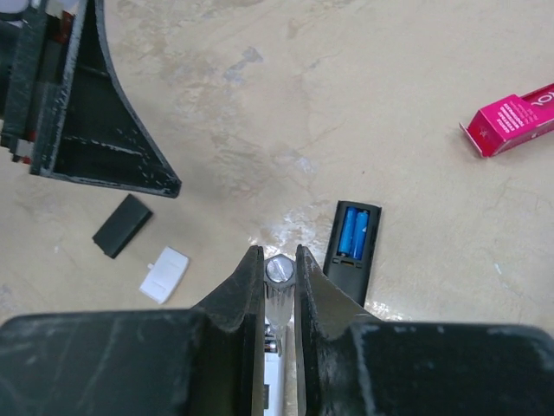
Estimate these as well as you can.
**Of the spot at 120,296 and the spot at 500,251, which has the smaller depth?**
The spot at 500,251.

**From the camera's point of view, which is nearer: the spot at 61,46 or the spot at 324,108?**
The spot at 61,46.

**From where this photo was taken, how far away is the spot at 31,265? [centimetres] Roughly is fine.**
Roughly 36 centimeters.

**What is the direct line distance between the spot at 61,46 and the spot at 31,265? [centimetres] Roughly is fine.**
Roughly 27 centimeters.

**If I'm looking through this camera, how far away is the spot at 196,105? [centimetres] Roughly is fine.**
Roughly 41 centimeters.

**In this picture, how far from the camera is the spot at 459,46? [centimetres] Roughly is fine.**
Roughly 37 centimeters.

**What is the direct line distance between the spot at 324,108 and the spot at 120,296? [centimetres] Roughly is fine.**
Roughly 28 centimeters.

